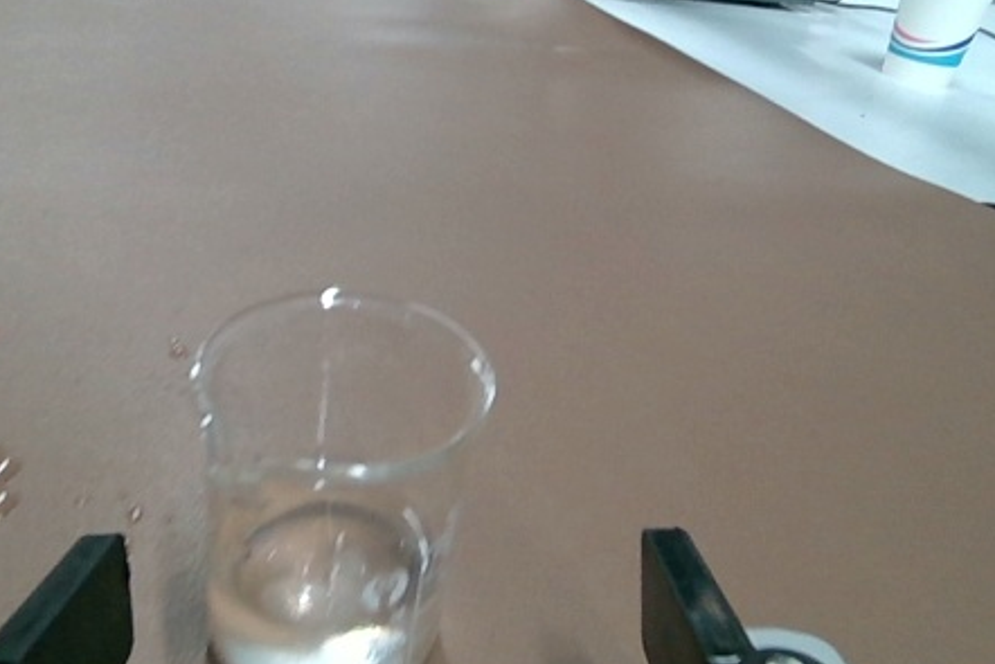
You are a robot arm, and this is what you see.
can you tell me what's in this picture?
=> a clear cup with some liquid in it sits between the dark jaws of a gripper on a brown surface with a few droplets on it, and a patterned cup stands on a white sheet in the background.
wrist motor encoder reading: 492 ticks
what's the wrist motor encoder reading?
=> 492 ticks
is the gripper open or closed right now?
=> it's open
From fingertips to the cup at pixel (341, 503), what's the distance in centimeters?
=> 1.3 centimeters in a straight line.
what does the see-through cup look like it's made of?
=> it looks like clear glass or plastic.
